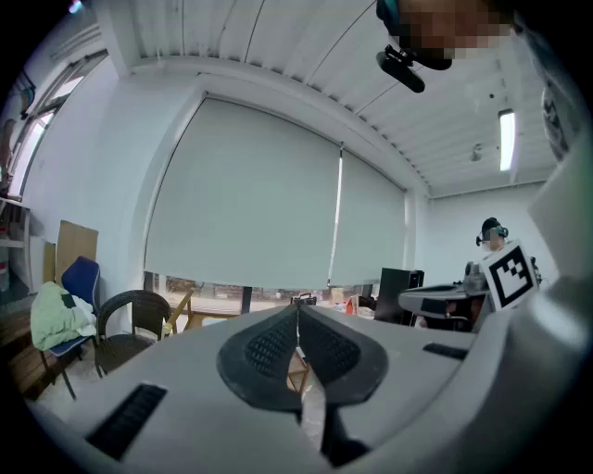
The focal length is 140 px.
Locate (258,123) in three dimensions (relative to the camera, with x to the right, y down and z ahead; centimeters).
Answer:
(-40.7, -122.1, 123.1)

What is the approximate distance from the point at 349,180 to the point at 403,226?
1.620 metres

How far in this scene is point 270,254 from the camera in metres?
1.236

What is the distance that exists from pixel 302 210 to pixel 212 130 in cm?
121.5

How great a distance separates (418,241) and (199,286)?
11.601 feet

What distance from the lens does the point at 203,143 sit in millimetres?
1007

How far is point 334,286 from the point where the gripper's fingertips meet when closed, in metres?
1.587

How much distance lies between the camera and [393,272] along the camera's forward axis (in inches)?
57.70

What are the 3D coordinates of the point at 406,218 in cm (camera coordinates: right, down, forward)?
(223.4, -37.3, 240.7)

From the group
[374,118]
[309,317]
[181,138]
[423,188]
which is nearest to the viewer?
[309,317]

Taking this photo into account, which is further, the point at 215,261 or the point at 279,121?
the point at 279,121

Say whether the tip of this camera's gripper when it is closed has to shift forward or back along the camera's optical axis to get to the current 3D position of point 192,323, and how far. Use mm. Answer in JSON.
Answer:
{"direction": "forward", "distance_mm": 448}

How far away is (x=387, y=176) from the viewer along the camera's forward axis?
86.07 inches

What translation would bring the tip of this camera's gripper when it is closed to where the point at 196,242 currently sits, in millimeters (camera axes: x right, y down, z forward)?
(-801, -15, 876)

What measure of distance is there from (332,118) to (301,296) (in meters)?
2.070

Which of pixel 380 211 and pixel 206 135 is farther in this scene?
pixel 380 211

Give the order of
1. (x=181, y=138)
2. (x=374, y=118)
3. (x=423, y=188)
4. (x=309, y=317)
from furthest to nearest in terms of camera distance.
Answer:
1. (x=423, y=188)
2. (x=374, y=118)
3. (x=181, y=138)
4. (x=309, y=317)

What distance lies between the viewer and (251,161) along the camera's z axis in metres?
1.197

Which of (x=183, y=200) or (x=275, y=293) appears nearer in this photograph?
(x=183, y=200)

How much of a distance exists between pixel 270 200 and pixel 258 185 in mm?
172

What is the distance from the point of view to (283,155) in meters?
1.339

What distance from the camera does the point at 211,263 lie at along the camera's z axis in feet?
3.371

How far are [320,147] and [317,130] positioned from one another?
0.866 ft

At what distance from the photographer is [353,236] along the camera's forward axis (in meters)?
1.694

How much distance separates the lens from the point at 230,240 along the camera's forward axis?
3.610ft

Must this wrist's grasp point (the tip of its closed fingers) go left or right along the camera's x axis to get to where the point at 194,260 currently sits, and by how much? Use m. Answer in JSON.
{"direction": "left", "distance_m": 0.822}

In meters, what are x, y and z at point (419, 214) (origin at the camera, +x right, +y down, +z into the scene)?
(2.557, -0.479, 2.345)
